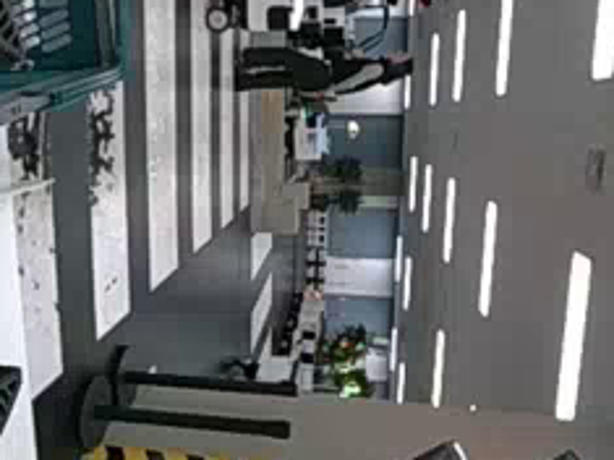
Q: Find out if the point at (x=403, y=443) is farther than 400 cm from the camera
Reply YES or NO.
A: NO
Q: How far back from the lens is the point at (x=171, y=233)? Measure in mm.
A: Estimated at 3539 mm.
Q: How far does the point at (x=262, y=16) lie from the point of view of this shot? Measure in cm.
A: 413.3 cm from the camera.
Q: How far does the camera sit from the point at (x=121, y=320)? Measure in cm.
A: Roughly 276.7 cm.
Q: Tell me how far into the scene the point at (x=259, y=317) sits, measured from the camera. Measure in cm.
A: The camera is 773.0 cm from the point at (x=259, y=317).
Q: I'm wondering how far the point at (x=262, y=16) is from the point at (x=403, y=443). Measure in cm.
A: Estimated: 302.0 cm.
